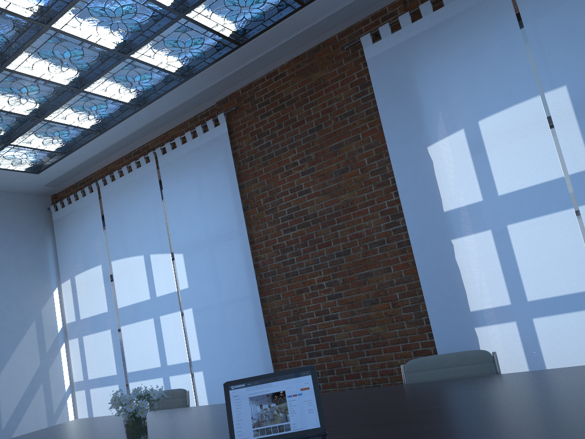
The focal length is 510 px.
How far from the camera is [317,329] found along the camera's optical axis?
17.0 feet

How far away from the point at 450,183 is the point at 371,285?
1200 millimetres

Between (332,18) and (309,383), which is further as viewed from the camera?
(332,18)

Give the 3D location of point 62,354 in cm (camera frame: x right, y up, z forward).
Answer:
(-344, -171, 757)

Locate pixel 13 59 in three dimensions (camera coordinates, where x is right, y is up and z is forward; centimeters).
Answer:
(-246, 159, 446)

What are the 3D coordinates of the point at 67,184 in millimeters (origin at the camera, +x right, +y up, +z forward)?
(-3437, 844, 7719)

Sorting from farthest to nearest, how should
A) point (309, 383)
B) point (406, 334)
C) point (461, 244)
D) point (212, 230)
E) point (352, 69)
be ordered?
point (212, 230)
point (352, 69)
point (406, 334)
point (461, 244)
point (309, 383)

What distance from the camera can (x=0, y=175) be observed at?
22.6 ft

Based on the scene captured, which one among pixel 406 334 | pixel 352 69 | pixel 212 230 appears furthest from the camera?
pixel 212 230

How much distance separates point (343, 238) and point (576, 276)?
2.06 m

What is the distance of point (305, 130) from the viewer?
5.30 meters

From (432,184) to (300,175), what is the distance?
4.80 feet

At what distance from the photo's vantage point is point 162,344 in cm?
640

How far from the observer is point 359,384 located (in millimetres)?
4893

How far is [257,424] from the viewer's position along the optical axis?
2018mm

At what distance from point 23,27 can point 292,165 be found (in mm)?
2698

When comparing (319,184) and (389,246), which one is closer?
(389,246)

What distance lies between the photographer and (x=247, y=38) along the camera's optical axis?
4882 mm

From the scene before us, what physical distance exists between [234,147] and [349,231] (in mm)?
1804

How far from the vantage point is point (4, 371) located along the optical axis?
686cm

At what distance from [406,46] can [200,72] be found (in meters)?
2.12

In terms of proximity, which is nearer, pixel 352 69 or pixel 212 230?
pixel 352 69

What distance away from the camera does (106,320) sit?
7068 mm
